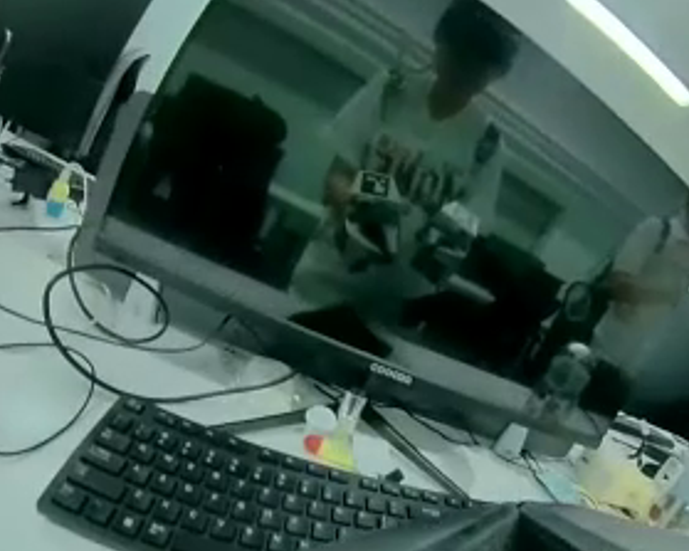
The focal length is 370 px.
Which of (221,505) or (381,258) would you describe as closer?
(221,505)

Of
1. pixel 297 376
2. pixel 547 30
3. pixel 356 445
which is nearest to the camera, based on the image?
pixel 356 445

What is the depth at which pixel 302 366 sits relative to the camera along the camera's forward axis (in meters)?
0.462

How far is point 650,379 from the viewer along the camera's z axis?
653 millimetres

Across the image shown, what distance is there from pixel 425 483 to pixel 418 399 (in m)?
0.151

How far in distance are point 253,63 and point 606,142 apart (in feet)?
1.113

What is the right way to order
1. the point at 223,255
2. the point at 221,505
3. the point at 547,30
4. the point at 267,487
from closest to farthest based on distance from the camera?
the point at 221,505 < the point at 267,487 < the point at 223,255 < the point at 547,30

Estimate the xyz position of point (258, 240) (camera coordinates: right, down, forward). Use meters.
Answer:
(-0.075, -0.030, 0.349)

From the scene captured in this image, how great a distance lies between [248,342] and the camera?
1.549 feet

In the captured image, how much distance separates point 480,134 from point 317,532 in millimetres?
352

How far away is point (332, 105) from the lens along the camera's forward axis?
0.324m

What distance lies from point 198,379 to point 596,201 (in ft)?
1.511

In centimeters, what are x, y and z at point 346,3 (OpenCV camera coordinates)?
(-1.5, -23.2, 30.6)

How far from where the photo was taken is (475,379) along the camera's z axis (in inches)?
14.52

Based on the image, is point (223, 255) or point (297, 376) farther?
point (297, 376)

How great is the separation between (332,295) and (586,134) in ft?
0.968

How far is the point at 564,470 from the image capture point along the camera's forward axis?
47.5cm

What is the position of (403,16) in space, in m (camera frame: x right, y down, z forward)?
(0.034, -0.227, 0.304)

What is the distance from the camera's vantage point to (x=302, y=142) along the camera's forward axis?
331 mm

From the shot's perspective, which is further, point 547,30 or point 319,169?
point 547,30

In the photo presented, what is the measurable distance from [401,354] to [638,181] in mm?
320

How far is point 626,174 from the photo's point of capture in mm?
315

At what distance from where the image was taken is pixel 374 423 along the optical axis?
17.01 inches
